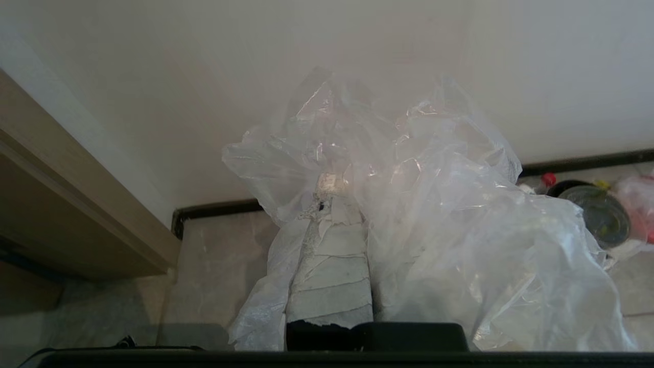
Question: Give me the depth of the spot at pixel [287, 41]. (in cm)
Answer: Somewhere near 52.0 cm.

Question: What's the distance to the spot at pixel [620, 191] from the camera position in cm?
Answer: Around 77.6 cm.

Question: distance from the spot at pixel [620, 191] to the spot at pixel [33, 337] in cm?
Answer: approx 138.9 cm

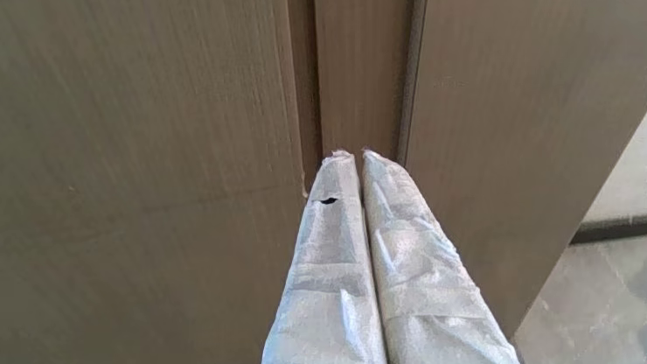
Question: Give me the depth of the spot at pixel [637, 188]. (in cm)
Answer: Somewhere near 81.8 cm.

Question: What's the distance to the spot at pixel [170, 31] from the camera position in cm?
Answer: Around 25.9 cm.

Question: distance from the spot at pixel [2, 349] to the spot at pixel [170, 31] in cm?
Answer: approx 36.4 cm

